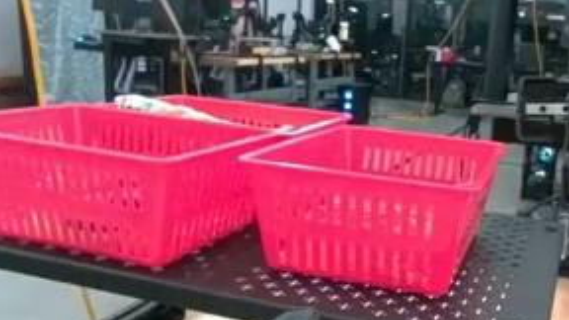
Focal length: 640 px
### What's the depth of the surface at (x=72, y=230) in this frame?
328 mm

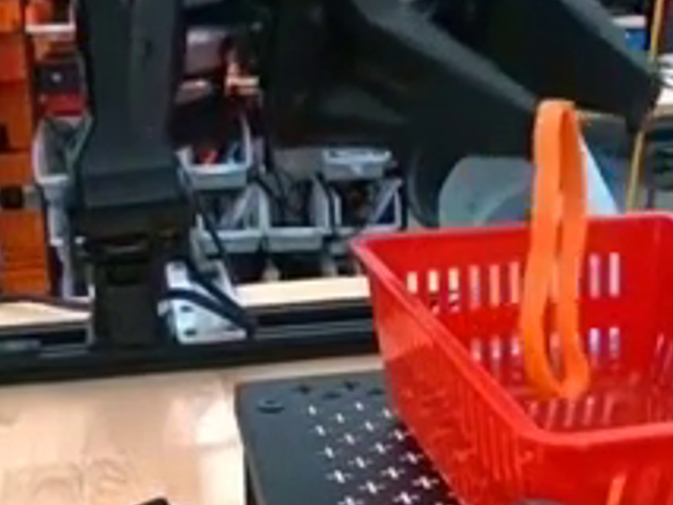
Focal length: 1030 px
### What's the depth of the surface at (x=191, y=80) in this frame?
282 mm

